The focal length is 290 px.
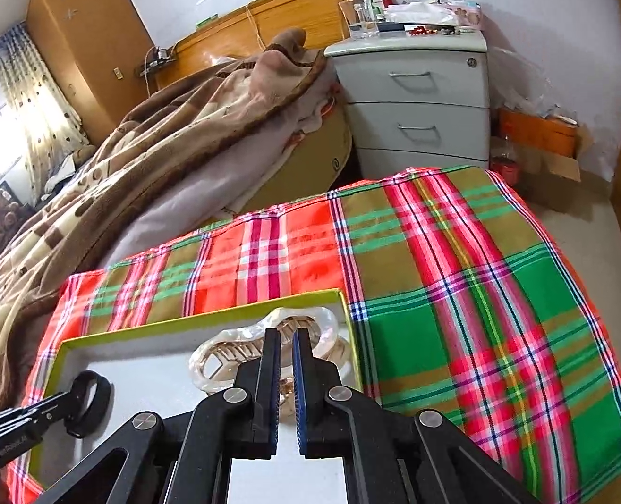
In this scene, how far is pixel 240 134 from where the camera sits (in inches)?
20.25

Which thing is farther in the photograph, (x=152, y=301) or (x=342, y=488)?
(x=152, y=301)

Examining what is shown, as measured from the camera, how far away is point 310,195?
723mm

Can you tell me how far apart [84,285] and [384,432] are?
39.7 cm

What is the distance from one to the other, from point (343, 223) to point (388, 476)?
0.21 metres

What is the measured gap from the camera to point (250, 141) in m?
0.54

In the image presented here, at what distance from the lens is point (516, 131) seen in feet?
2.21

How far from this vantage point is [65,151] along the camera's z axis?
1.65 meters

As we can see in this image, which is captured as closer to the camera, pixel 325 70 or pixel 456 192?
pixel 456 192

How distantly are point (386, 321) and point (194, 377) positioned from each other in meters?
0.12

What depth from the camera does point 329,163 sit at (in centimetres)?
75.7

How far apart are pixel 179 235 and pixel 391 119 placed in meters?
0.58

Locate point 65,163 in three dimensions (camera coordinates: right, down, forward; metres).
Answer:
(-1.891, -0.730, 1.598)

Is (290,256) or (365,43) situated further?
(365,43)

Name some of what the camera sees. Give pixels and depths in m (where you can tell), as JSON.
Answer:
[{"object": "wristband", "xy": [89, 400]}, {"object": "plaid cloth", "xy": [474, 278], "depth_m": 0.172}, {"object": "grey drawer cabinet", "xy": [417, 104], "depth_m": 0.613}, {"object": "wooden wardrobe", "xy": [82, 37]}]

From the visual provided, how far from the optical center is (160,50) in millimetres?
1275

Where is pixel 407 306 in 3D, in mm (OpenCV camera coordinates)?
(63, 34, 178)

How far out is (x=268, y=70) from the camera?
65.0 cm
